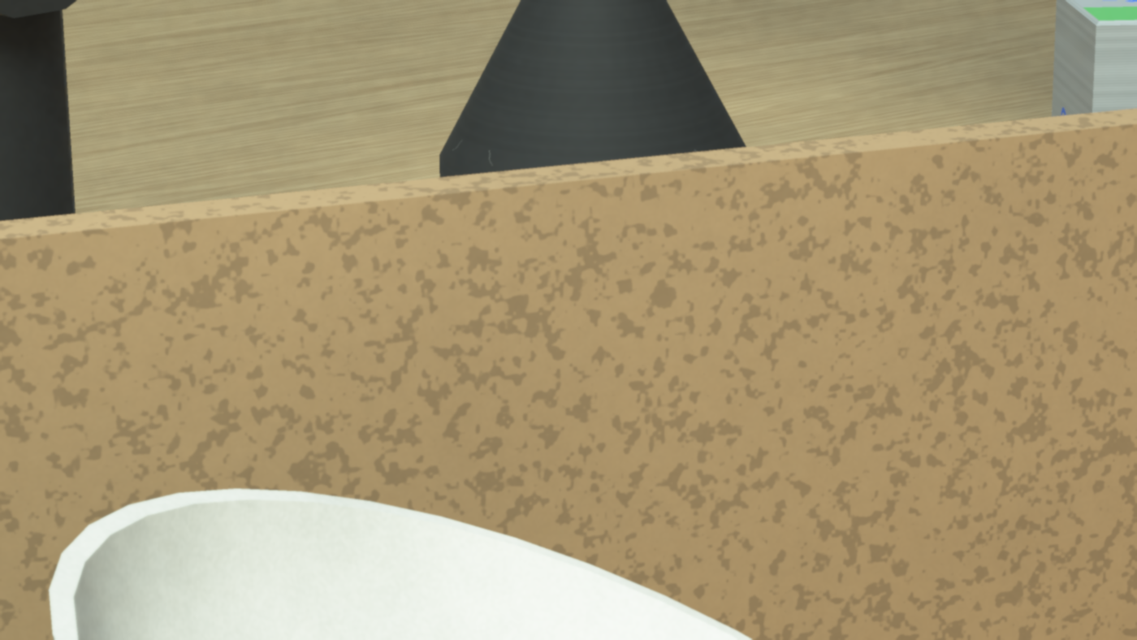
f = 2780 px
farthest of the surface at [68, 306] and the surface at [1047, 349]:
The surface at [1047, 349]
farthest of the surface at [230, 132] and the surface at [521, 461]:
The surface at [230, 132]
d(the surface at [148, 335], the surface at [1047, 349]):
16.1 cm
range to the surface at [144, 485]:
43.6 cm
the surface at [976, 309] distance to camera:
48.1 cm
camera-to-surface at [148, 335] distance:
42.9 cm
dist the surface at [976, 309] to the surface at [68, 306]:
15.8 cm
